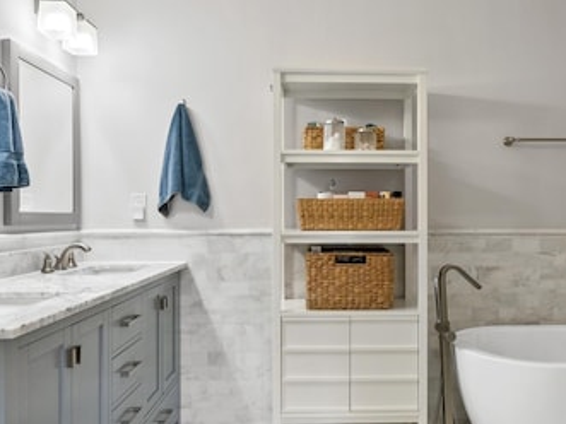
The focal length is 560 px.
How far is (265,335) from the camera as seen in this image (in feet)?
9.78

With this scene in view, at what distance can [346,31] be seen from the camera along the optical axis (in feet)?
9.66

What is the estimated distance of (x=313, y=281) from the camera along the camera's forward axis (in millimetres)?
2605

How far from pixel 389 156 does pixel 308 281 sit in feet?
2.25

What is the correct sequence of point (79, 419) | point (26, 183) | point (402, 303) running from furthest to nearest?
point (402, 303), point (26, 183), point (79, 419)

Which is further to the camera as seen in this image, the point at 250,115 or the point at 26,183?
the point at 250,115

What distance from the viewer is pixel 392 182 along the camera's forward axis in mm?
2959

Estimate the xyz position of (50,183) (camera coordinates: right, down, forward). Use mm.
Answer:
(-1079, -134, 2715)

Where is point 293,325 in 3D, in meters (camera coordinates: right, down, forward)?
(0.05, 0.52, 2.58)

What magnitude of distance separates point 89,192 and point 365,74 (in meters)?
1.57

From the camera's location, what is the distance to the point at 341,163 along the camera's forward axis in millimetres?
2568

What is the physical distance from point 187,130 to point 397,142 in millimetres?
1099

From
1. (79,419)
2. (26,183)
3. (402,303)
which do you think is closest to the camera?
(79,419)

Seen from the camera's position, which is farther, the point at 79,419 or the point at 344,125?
the point at 344,125

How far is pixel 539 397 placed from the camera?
6.97ft

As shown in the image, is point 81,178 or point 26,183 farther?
point 81,178

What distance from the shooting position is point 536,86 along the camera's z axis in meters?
2.91

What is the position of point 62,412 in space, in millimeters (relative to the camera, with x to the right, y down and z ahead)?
(-604, 554, 1616)

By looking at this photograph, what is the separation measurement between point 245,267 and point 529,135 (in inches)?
66.0

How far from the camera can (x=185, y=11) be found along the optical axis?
300 centimetres

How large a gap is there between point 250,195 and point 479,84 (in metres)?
1.36

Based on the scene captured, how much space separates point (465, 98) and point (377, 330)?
1.33 m

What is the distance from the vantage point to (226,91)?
2.98 meters
